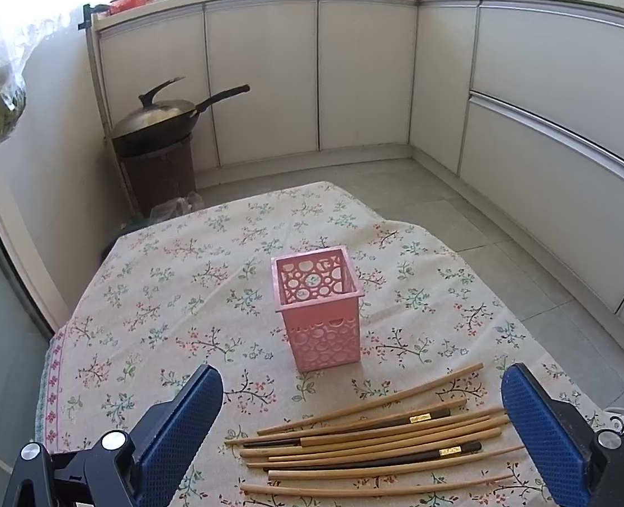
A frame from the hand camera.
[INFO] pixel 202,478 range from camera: 256 millimetres
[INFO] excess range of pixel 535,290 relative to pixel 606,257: 204 millimetres
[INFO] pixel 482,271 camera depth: 849 millimetres
